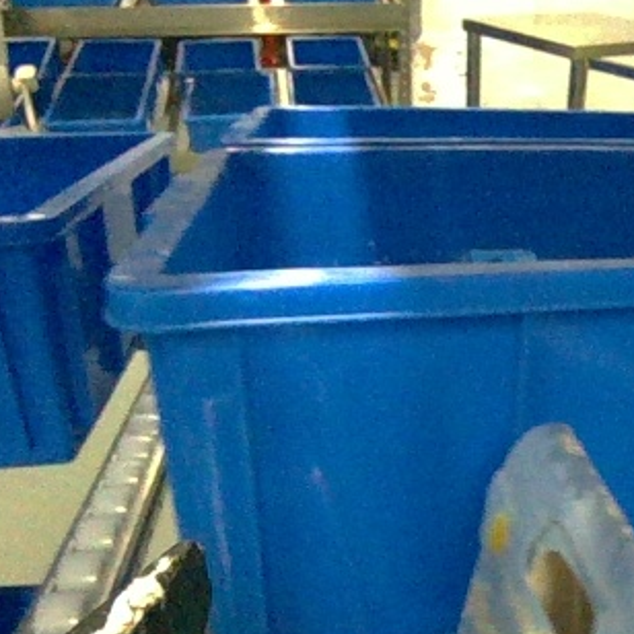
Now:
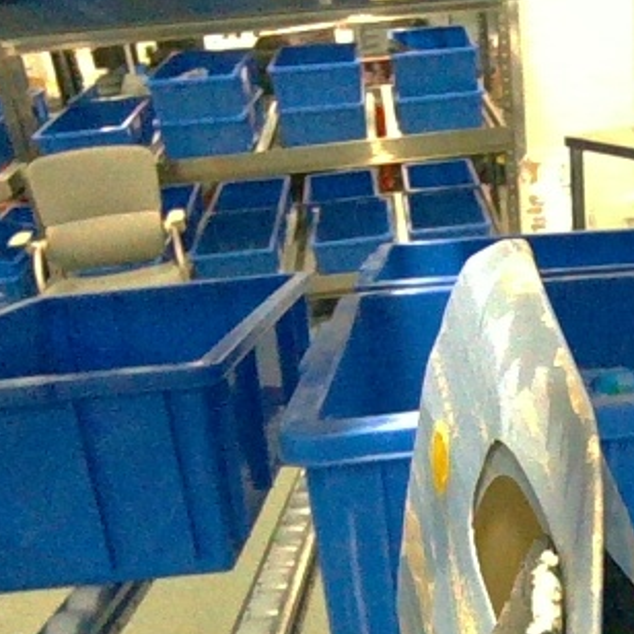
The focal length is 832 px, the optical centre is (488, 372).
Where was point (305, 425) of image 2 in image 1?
[145, 278]
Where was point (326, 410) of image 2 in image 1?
[173, 263]
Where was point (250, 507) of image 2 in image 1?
[97, 392]
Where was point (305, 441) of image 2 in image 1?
[143, 297]
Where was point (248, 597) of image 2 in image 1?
[91, 492]
